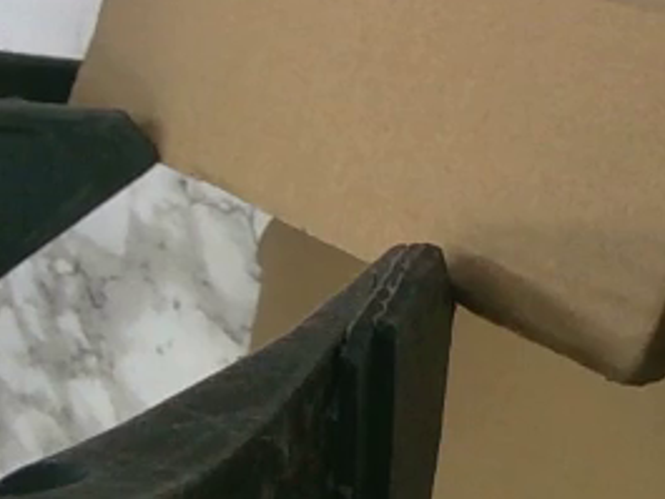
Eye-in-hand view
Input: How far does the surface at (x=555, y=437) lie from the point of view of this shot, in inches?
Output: Close to 10.5 in.
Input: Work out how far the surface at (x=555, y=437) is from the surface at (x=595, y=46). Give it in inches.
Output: ~5.8 in
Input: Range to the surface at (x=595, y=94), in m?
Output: About 0.139 m.
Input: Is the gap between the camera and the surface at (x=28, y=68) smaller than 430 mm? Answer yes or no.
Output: Yes
